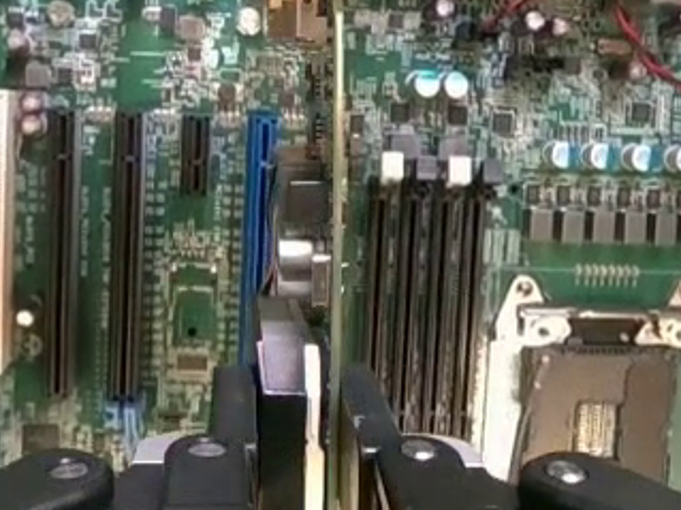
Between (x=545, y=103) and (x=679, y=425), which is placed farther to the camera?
(x=679, y=425)

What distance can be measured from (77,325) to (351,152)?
0.102m

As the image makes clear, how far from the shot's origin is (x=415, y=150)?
268mm

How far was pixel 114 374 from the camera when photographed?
0.844 feet

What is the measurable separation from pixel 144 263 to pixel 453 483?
173mm

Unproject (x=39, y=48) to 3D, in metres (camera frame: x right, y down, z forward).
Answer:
(-0.093, -0.064, 0.247)

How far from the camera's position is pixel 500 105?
275mm

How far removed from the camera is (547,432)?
29.3 cm

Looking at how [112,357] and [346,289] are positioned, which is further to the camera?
[346,289]

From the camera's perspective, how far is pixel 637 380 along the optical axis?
0.296 metres

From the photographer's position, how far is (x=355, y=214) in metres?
0.271

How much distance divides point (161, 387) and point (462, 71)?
5.50 inches

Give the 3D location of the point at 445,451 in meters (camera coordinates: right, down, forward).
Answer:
(0.014, 0.027, 0.121)

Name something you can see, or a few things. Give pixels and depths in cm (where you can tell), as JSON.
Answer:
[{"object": "empty processor socket", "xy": [609, 387], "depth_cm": 29.5}, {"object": "gpu", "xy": [295, 278]}]

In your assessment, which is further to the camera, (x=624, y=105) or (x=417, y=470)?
(x=624, y=105)

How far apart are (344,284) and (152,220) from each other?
0.066 meters

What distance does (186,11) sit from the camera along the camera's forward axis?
0.254 meters

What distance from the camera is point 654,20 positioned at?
0.279 meters
